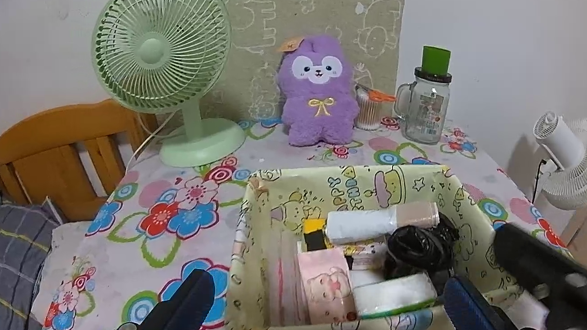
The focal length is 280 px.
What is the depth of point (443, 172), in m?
0.26
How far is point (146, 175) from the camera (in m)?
0.41
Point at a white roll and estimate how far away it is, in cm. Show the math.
Pixel: (379, 225)
Edge pixels: (325, 230), (438, 216)
Size in pixels = sqrt((438 - 325)**2 + (230 - 216)**2) = 114 px
True size ~ 9.5 cm
Distance = focal length * true size / size in pixels = 280 * 9.5 / 114 = 23.3 cm
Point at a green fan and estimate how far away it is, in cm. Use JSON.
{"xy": [163, 59], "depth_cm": 28.5}
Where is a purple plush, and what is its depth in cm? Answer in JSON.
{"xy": [318, 90], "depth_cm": 45.6}
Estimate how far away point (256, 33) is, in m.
0.48
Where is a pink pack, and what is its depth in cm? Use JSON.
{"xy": [325, 283], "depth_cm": 21.2}
